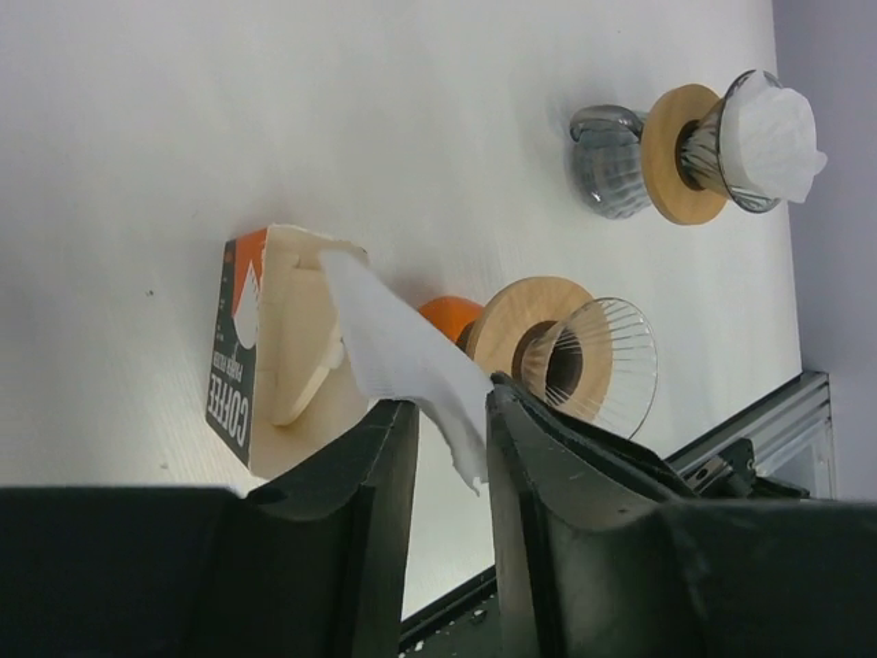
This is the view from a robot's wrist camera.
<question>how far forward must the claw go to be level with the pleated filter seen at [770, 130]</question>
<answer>295 mm</answer>
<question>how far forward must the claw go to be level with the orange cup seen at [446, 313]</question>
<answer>223 mm</answer>
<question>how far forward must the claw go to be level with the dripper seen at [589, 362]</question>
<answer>144 mm</answer>
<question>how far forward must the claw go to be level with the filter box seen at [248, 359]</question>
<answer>93 mm</answer>
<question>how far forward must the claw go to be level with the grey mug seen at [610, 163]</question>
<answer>358 mm</answer>
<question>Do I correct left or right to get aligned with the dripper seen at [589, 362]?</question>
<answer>right</answer>
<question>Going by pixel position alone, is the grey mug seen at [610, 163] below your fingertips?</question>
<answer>no</answer>
